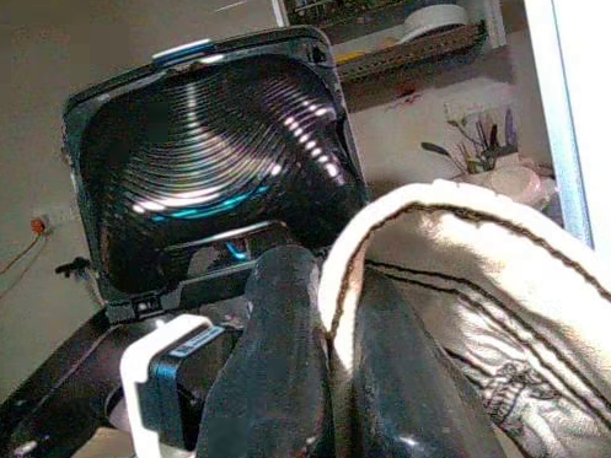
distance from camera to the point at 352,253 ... 3 in
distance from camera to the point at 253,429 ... 2 in
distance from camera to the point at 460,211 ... 3 in
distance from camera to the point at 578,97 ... 14 in
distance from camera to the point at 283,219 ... 30 in
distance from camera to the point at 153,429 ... 6 in
